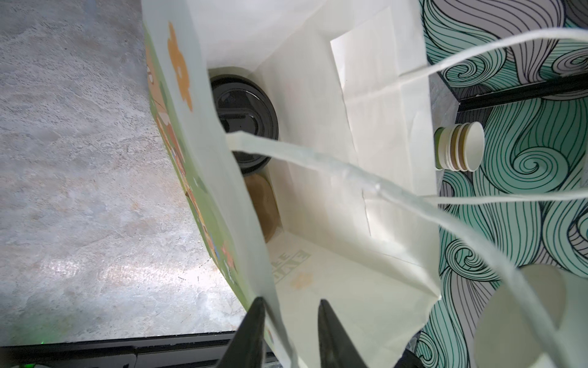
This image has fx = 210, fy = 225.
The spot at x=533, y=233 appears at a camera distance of 22.2 inches.
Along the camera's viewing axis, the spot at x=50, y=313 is 9.1 inches out.
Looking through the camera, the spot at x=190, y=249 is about 12.0 inches away.
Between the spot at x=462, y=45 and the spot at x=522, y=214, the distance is 18.9 inches.
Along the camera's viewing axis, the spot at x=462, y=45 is 22.6 inches out.
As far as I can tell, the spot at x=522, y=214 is 23.2 inches from the camera.
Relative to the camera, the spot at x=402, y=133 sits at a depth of 5.5 inches.
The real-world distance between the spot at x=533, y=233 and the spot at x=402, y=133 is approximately 29.3 inches.
